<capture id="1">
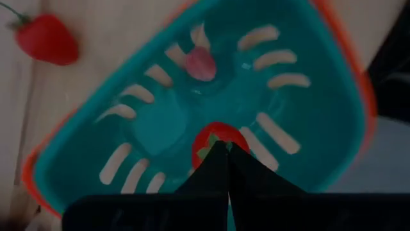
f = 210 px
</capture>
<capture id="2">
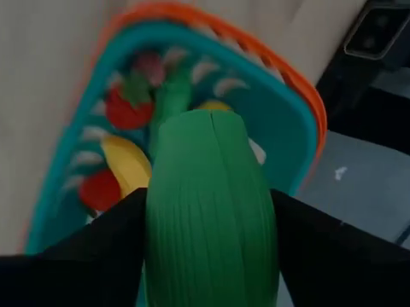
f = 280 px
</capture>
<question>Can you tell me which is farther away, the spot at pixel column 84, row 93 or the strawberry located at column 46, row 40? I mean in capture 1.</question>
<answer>the spot at pixel column 84, row 93</answer>
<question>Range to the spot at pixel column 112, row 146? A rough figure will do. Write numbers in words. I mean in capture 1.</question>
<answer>twenty-two centimetres</answer>
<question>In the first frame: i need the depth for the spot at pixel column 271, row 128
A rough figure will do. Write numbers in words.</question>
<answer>twenty-four centimetres</answer>
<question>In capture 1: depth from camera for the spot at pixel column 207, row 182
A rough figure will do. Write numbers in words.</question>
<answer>six centimetres</answer>
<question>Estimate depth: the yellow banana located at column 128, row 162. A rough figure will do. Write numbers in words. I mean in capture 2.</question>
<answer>twenty-four centimetres</answer>
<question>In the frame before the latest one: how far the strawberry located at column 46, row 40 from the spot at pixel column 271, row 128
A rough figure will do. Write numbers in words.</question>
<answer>twenty-three centimetres</answer>
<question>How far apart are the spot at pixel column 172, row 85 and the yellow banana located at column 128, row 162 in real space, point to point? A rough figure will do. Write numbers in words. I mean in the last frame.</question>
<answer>eight centimetres</answer>
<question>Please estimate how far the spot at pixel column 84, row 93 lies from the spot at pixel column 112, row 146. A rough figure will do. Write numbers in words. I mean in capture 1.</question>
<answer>six centimetres</answer>
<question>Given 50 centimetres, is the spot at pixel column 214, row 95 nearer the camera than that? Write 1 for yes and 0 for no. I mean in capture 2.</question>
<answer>1</answer>
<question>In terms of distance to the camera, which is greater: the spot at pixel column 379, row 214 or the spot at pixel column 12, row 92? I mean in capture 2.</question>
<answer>the spot at pixel column 379, row 214</answer>
